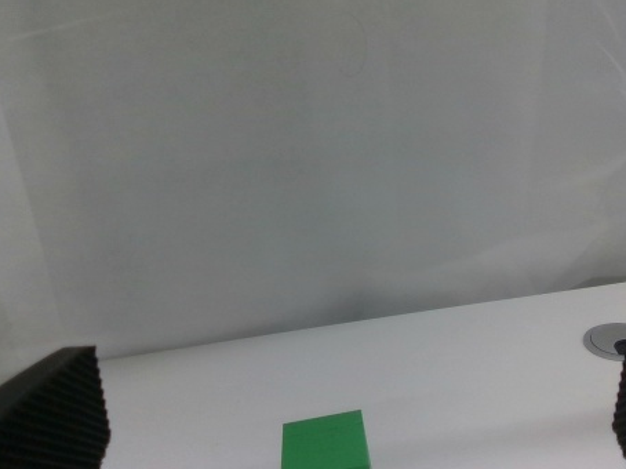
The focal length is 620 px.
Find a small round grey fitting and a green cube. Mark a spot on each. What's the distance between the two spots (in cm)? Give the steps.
Small round grey fitting: at (617, 341), depth ≈ 51.4 cm
Green cube: at (324, 439), depth ≈ 38.0 cm
Gap in the image plane ≈ 24.1 cm
Depth gap = 51.4 - 38.0 = 13.4 cm
Total distance = √(gap in the image plane² + depth gap²) = √(24.1² + 13.4²) = 27.6 cm
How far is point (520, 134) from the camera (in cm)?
59.0
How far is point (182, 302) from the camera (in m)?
0.610
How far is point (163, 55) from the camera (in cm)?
53.0
